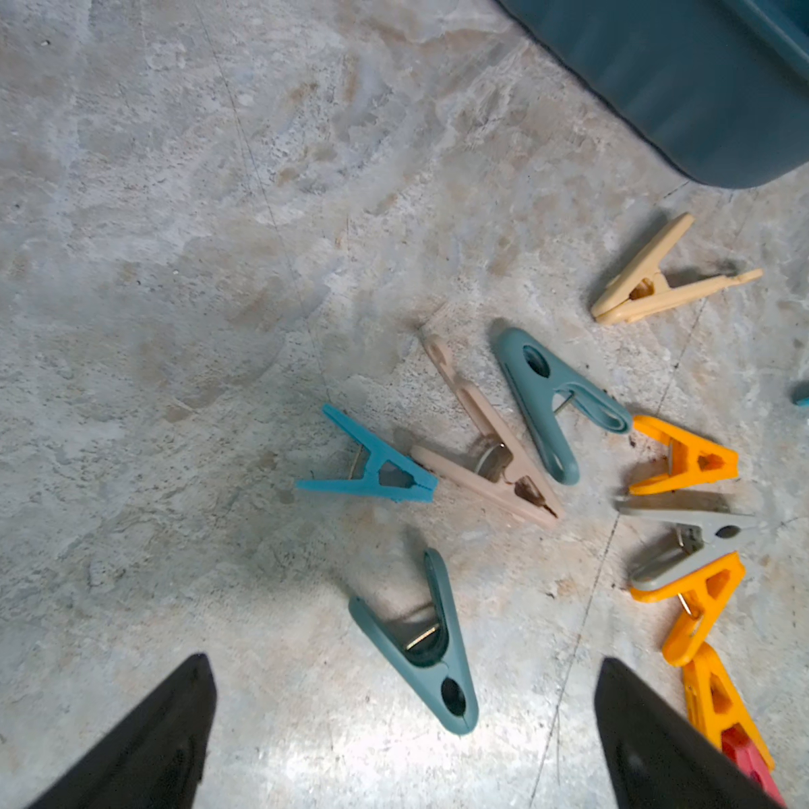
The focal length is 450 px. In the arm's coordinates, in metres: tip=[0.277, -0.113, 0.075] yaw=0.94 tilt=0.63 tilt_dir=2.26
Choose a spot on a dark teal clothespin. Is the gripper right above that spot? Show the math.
Dark teal clothespin: pixel (423, 643)
Where the gripper would land: (371, 590)
Error right in the picture ≈ 0.019 m
Error up in the picture ≈ -0.017 m
Picture right, in the arm's axes = (cos(yaw), sin(yaw)) = (cos(0.94), sin(0.94)) = (0.590, 0.808)
Picture up, in the arm's axes = (-sin(yaw), cos(yaw)) = (-0.808, 0.590)
Move = error right · picture right + error up · picture up = 0.019 · (0.590, 0.808) + (-0.017) · (-0.808, 0.590) = (0.025, 0.005) m
Target = tip + move = (0.277, -0.113) + (0.025, 0.005) = (0.302, -0.108) m
Distance to move = √(0.025² + 0.005²) = 0.025 m
Lined up (within 0.02 m)? 0.025 ≥ 0.02, so no
